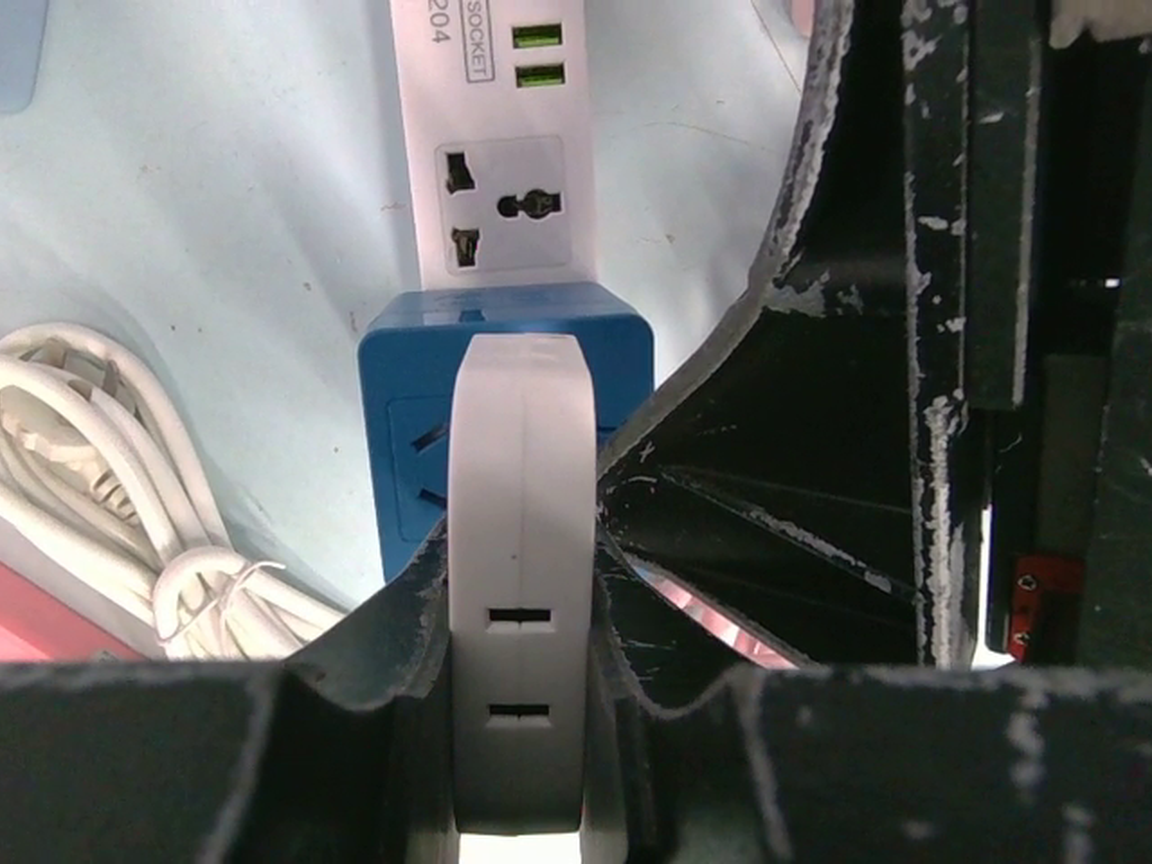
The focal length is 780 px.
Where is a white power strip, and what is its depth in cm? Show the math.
Location: (488, 53)
Edges: (408, 146), (589, 133)
Apparent size = √((589 - 408)² + (146 - 133)²) = 181 px
Physical size ≈ 4.7 cm
Depth = focal length × physical size / apparent size = 780 × 4.7 / 181 = 20.3 cm
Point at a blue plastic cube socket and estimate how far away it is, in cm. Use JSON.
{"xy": [420, 333], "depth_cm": 15.1}
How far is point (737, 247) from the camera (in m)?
0.239
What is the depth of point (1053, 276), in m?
0.079
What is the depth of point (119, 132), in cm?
22.8
